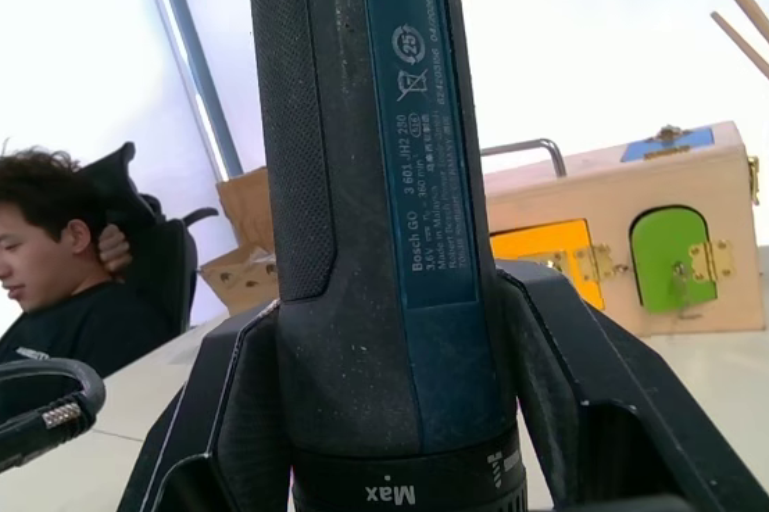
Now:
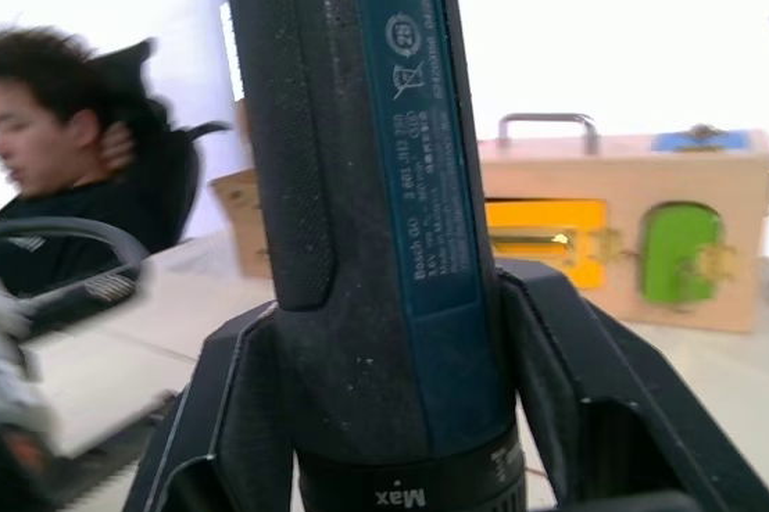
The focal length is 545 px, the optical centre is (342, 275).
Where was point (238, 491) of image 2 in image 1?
on the gripper
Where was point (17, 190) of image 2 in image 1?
[19, 307]
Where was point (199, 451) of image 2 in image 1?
on the gripper
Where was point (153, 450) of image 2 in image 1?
on the gripper
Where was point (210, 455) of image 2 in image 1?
on the gripper
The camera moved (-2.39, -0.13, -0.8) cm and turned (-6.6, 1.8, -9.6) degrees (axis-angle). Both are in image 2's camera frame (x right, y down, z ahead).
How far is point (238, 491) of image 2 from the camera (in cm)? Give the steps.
Same point in image 1: it moves with the camera, so can't triangulate
Depth by eye ≈ 6.4 cm
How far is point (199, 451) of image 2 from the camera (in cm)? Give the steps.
Same point in image 1: it moves with the camera, so can't triangulate
Depth by eye ≈ 6.2 cm
